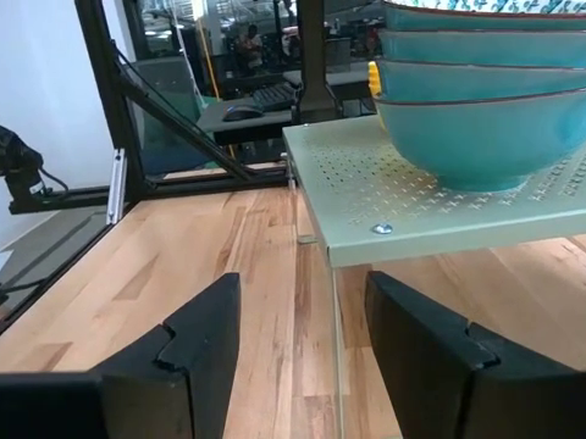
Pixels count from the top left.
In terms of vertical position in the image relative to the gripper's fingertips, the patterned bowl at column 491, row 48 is further up.
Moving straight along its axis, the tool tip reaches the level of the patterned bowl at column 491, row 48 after 8.5 centimeters.
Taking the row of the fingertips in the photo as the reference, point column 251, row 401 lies below it.
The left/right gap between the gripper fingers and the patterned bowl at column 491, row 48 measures 8.2 centimeters to the right.
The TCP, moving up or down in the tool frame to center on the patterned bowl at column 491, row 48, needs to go 6.5 centimeters up.
